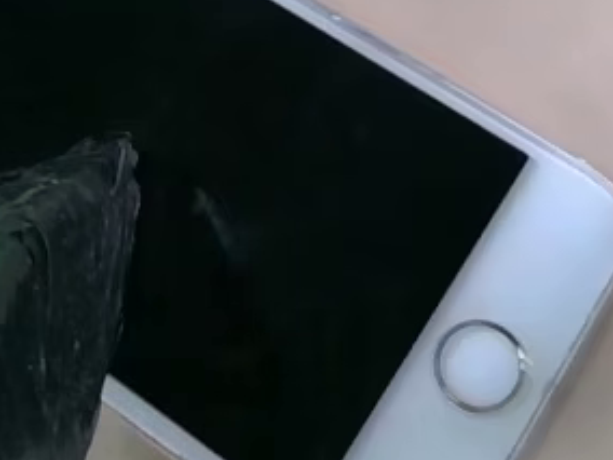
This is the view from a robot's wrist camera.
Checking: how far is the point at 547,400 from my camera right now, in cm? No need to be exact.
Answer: Approximately 10 cm.
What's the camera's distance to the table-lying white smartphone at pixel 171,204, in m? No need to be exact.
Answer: It's 0.11 m away.
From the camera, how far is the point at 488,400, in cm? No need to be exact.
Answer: The point at 488,400 sits about 11 cm away.
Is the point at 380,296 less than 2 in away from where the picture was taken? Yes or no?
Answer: No.
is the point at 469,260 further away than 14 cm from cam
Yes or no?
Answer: No.
